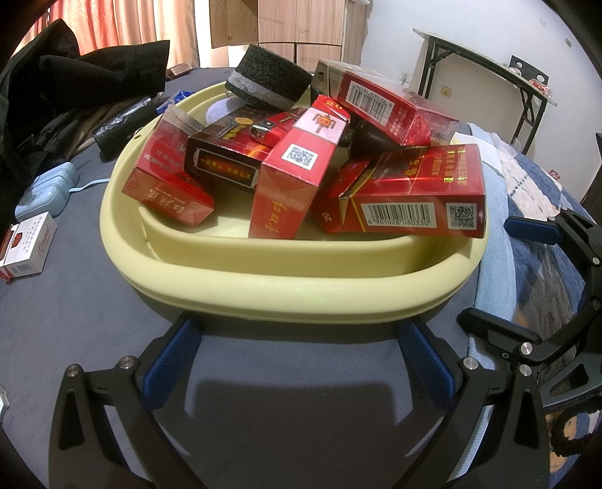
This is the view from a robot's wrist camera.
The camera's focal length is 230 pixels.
**Of the two, point (317, 233) and point (277, 306), which is closest to the camera?**
Point (277, 306) is in front.

**Given point (239, 428) and the black foam puck, return the one closer to the camera.**
The nearer one is point (239, 428).

**What distance is the pale yellow basin @ (263, 286) from the camera at?**
2.8 inches, roughly.

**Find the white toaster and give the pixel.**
I'd need a view that shows the white toaster, and this one doesn't.

**how far away is point (359, 424) from the camera in this shot**
The depth is 3.1 inches.

